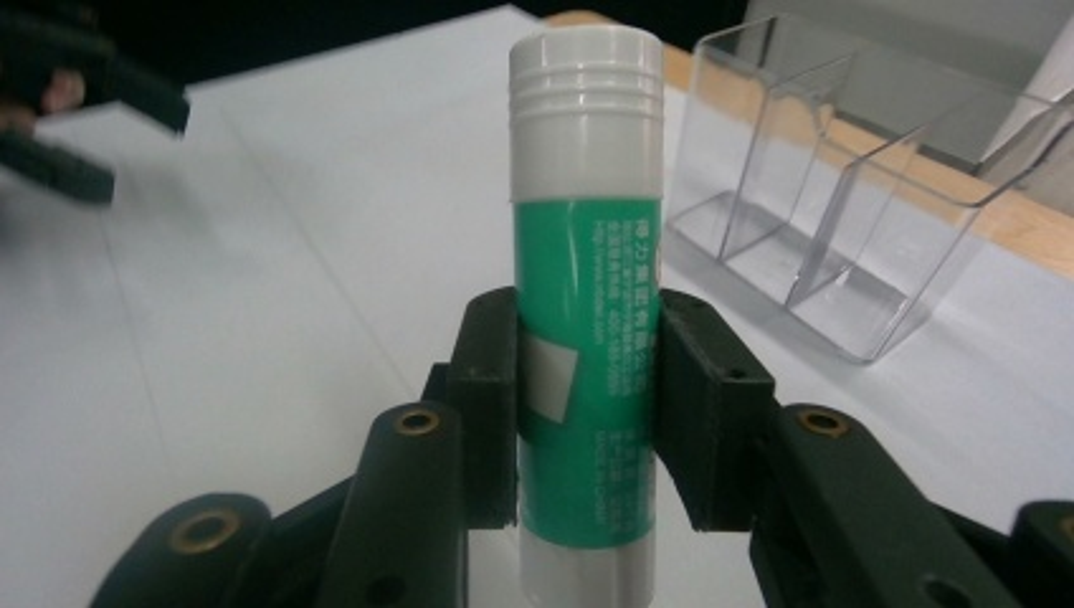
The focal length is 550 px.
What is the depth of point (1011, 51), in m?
1.27
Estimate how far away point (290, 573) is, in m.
0.06
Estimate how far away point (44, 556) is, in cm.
18.9
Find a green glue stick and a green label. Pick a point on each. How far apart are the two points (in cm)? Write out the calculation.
Green glue stick: pixel (586, 82), depth ≈ 8.5 cm
Green label: pixel (586, 241), depth ≈ 8.8 cm
Gap across the image ≈ 2.5 cm
Depth gap = 8.8 − 8.5 = 0.3 cm
Total distance = √(gap across the image² + depth gap²) = √(2.5² + 0.3²) = 2.5 cm
